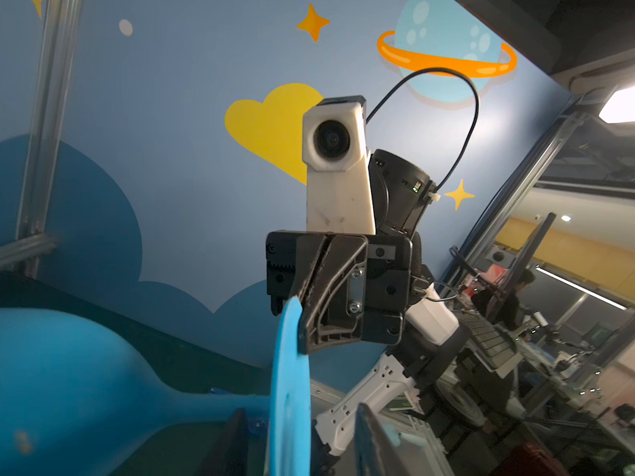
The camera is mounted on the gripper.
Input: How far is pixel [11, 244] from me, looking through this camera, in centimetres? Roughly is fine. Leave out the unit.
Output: 58
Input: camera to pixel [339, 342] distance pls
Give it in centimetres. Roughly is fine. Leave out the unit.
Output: 14
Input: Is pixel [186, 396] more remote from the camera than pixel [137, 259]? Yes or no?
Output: no
